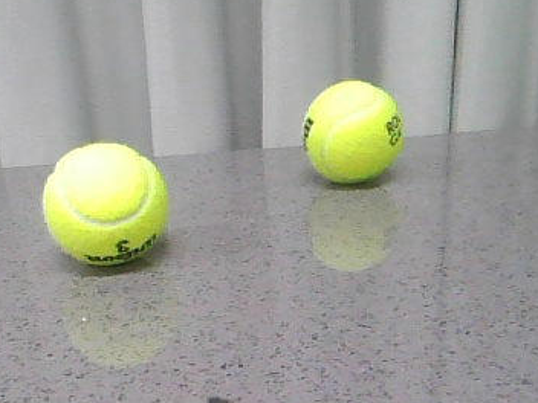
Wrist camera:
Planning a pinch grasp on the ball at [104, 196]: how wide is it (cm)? 6.6 centimetres
